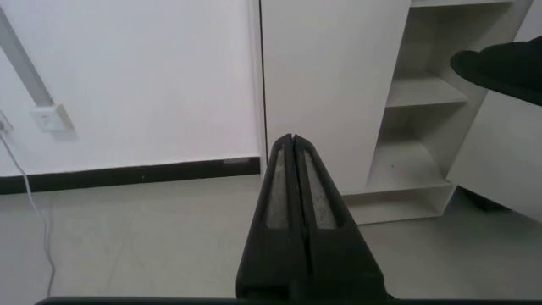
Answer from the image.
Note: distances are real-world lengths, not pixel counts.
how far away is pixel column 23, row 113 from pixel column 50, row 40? Roughly 22.5 cm in a straight line.
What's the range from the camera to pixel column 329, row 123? Somewhere near 55.8 cm.
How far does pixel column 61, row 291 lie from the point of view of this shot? The camera is 64.4 cm from pixel column 61, row 291.
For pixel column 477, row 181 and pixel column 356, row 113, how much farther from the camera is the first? The gap is 10.7 cm.
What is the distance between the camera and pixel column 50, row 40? 64.5 cm or so.
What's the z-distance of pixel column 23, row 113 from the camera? Roughly 72.5 cm.
